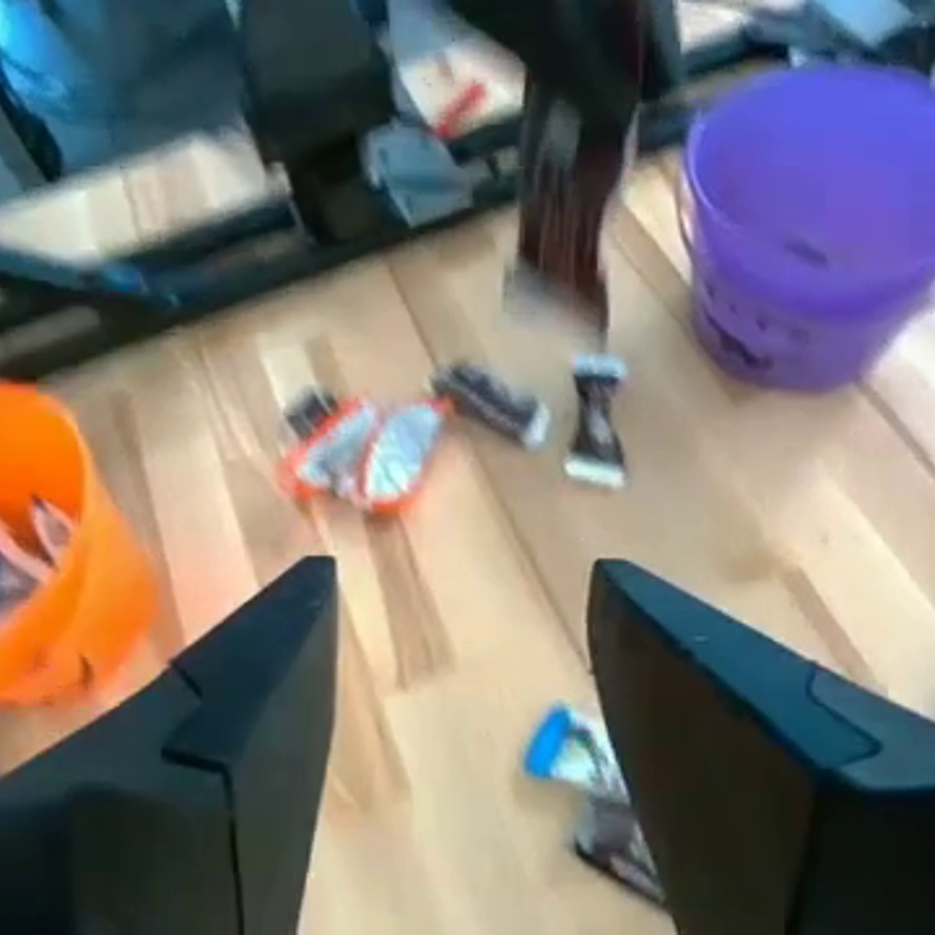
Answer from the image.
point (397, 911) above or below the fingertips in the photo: below
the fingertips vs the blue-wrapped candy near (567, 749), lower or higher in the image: higher
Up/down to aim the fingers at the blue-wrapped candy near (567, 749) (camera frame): down
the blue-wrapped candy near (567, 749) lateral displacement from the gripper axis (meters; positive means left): -0.062
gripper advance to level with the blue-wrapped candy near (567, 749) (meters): 0.215
